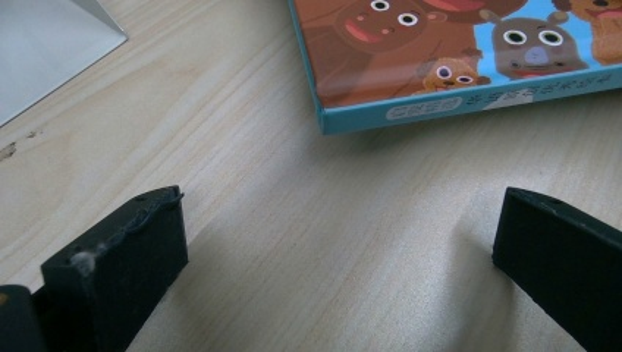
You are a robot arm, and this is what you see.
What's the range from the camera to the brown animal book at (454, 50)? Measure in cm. The estimated depth of the brown animal book at (454, 50) from the camera is 8.4 centimeters.
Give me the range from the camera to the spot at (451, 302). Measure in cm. From the viewpoint of this photo, the spot at (451, 302) is 8.9 centimeters away.
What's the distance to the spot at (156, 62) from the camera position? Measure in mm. Seen from the camera, the spot at (156, 62) lies at a depth of 131 millimeters.
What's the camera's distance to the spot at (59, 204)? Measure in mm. The spot at (59, 204) is at a depth of 102 millimeters.
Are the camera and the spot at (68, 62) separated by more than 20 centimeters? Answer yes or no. no
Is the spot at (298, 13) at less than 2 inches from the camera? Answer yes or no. no
